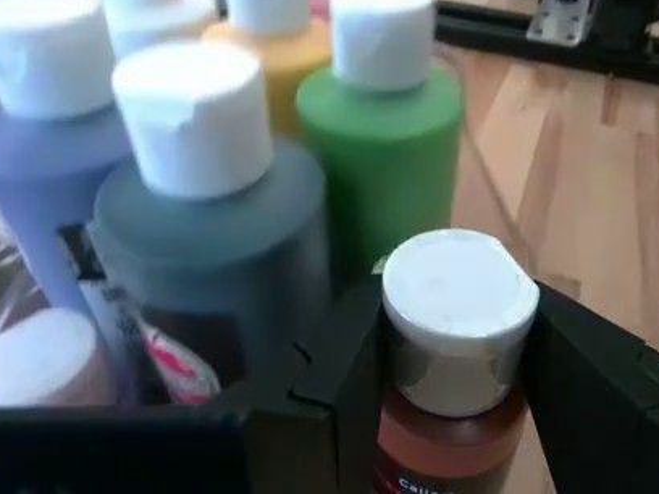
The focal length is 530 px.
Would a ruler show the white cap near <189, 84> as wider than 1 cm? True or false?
True.
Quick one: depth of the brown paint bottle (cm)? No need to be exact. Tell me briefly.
Close to 9 cm.
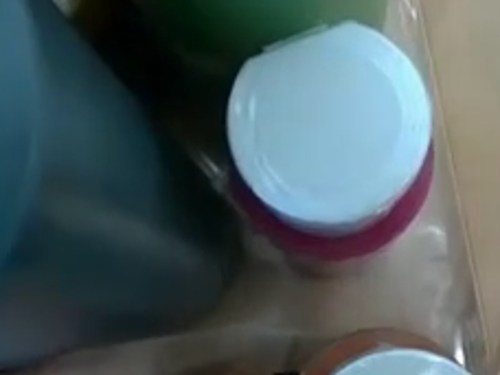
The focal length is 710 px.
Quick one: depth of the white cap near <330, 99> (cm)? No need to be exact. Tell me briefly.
Close to 9 cm.
